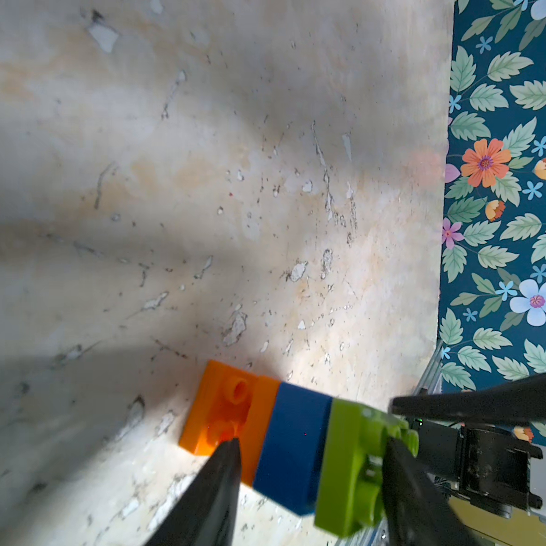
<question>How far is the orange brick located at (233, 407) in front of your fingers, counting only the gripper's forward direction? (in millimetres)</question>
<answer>approximately 21 mm</answer>
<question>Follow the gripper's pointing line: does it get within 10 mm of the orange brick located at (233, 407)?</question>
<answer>nope</answer>
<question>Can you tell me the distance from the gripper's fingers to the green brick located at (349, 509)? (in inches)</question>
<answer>approximately 0.7 in</answer>
